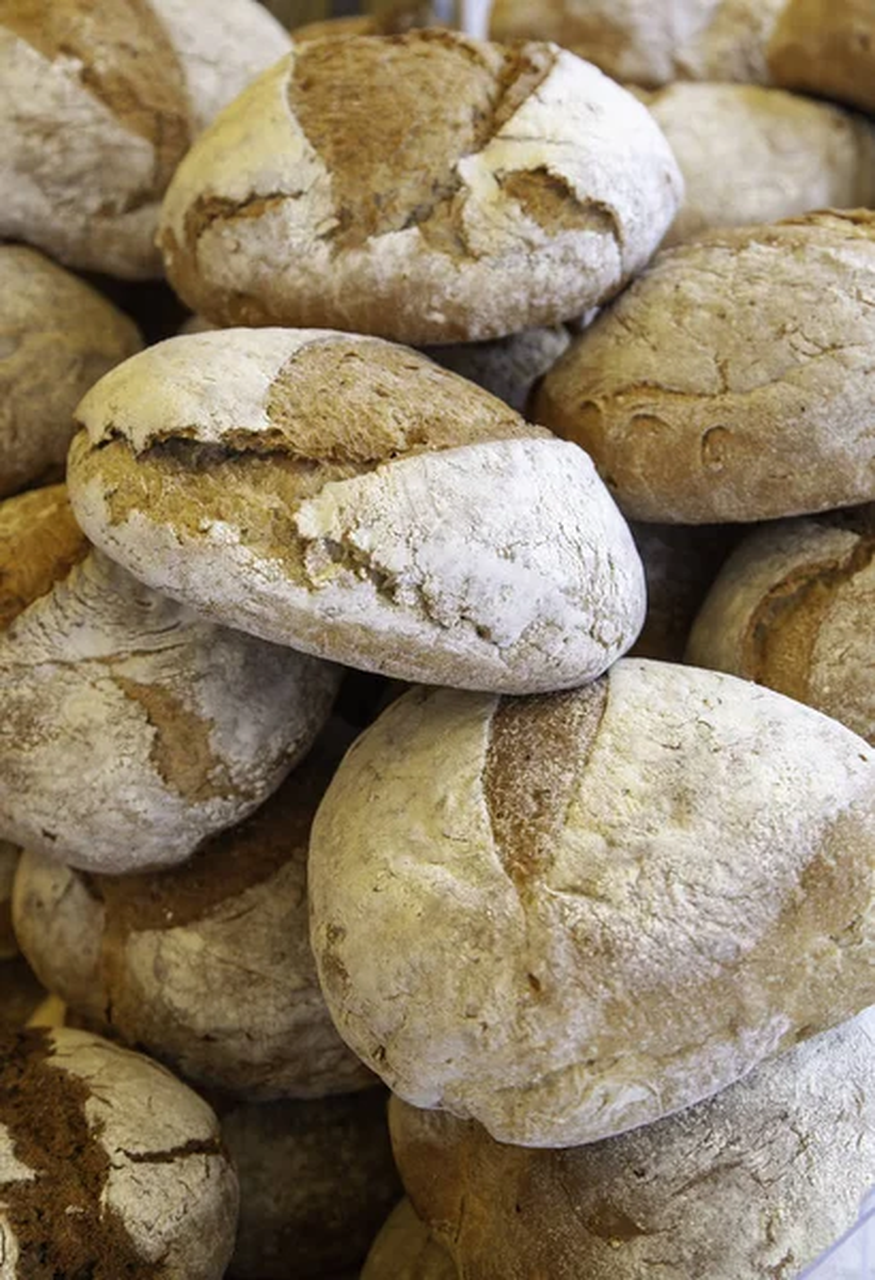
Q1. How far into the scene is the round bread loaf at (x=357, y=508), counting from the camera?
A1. I'd estimate 0.753 metres.

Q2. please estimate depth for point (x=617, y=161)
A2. It's roughly 0.886 metres from the lens.

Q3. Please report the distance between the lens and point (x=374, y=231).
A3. Roughly 0.864 metres from the viewpoint.

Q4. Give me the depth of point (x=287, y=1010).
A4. Point (x=287, y=1010) sits about 0.935 metres away.

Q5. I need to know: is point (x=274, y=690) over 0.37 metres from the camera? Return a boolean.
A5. True

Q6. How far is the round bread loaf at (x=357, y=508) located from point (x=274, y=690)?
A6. That's roughly 0.168 metres.

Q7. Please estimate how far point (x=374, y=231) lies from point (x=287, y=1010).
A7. Approximately 0.360 metres.

